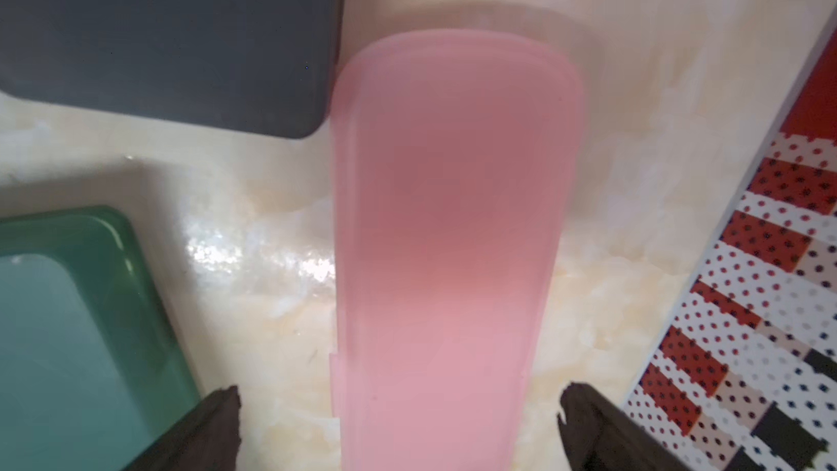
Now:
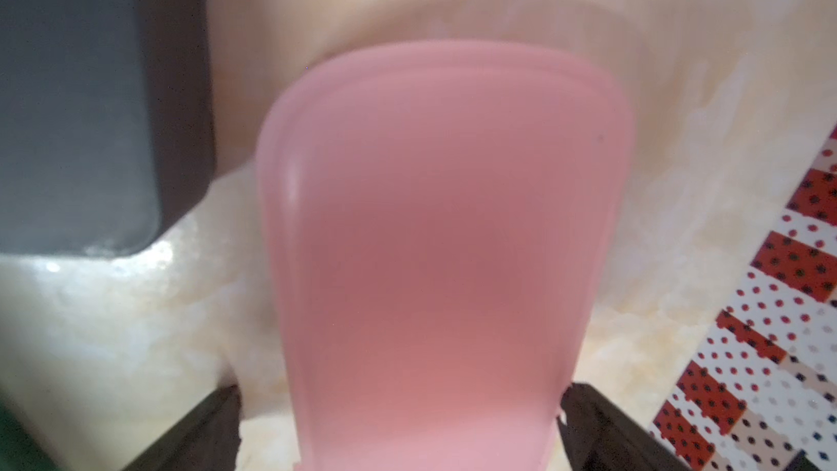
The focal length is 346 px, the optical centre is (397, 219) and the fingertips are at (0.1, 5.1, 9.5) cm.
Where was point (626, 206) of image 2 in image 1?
[615, 163]
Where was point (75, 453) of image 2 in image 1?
[190, 329]
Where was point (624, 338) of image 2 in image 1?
[616, 279]
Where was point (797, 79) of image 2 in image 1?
[745, 73]
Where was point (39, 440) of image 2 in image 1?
[169, 315]
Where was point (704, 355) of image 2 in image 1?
[693, 327]
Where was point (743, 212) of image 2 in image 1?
[710, 177]
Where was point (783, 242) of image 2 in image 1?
[758, 224]
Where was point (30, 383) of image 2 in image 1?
[173, 265]
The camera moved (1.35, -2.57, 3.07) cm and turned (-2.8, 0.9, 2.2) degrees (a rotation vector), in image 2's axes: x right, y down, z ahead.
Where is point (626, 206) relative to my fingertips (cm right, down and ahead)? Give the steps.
Match in image 1: (615, 163)
Lens distortion: small
Corrected for the turn = (615, 163) rotated by (2.8, -0.9, -2.2) degrees = (607, 138)
Shift in y = 138 - 206 = -68 px
Pixels from centre = 138 - 219 = -81 px
Depth = (focal length * move down - pixels from centre * move ahead) / shift = (346 * (-2.57) - (-81) * 3.07) / (-68) = (-889.22 - (-248.67)) / (-68) = -640.55 / (-68) = 9.4 cm
Right of the camera = (x - centre x) * depth / focal length = (626 - 397) * 9.4 / 346 = 6.2 cm
Down from the camera = (y - centre y) * depth / focal length = (206 - 219) * 9.4 / 346 = -0.4 cm
Offset = (right, down, depth) - fingertips = (6.2, -0.4, 9.4) - (0.1, 5.1, 9.5) = (6.1, -5.5, -0.1) cm
Between the fingers? no
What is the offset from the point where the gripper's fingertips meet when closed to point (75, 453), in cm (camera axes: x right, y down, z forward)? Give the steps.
Match in image 1: (190, 329)
Lens distortion: small
Corrected for the turn = (190, 329) rotated by (2.8, -0.9, -2.2) degrees = (190, 319)
Shift in y = 319 - 453 = -134 px
Pixels from centre = 319 - 219 = 100 px
Depth = (focal length * move down - pixels from centre * move ahead) / shift = (346 * (-2.57) - 100 * 3.07) / (-134) = (-889.22 - 307) / (-134) = -1196.22 / (-134) = 8.9 cm
Right of the camera ~ -8.3 cm
Down from the camera ~ 5.7 cm
Offset = (right, down, depth) - fingertips = (-8.3, 5.7, 8.9) - (0.1, 5.1, 9.5) = (-8.4, 0.6, -0.6) cm
Between the fingers? no
